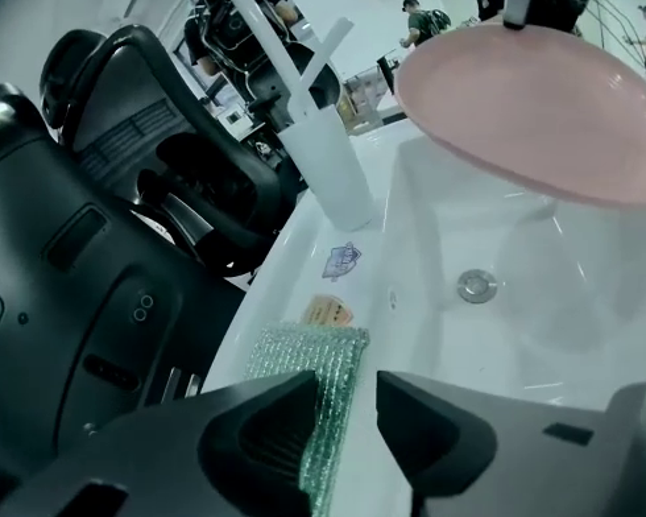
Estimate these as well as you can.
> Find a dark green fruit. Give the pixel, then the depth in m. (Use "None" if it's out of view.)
None
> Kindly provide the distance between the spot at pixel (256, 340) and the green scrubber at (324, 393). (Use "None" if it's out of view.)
0.068 m
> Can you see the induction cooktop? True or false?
false
